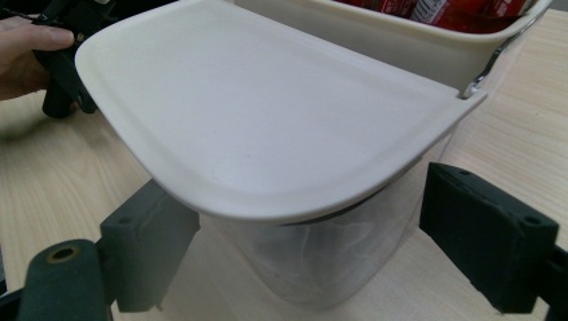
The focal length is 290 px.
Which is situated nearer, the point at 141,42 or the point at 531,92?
the point at 141,42

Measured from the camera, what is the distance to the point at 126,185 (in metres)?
0.254

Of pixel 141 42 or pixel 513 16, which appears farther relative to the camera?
pixel 141 42

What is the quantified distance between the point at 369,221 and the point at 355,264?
0.036 meters

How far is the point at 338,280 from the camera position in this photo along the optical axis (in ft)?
0.444

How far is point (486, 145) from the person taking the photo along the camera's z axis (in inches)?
9.27

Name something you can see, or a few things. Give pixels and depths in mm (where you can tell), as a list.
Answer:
- red packets [454, 12]: 111 mm
- clear container [315, 266]
- lid [268, 126]: 81 mm

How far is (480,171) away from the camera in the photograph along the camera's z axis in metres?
0.220

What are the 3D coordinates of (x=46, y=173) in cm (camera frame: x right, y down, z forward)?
(-22.7, 1.1, 27.7)

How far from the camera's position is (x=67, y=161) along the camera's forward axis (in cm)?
28.5

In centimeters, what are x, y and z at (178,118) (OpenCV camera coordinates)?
(-3.1, -1.3, 8.7)

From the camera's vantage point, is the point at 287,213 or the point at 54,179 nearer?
the point at 287,213

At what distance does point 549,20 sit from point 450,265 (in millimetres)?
369

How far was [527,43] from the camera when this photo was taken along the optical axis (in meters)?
0.327

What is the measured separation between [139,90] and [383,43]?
0.097m

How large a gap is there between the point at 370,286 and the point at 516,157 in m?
0.160

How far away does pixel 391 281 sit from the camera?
175mm

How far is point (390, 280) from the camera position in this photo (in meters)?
0.176
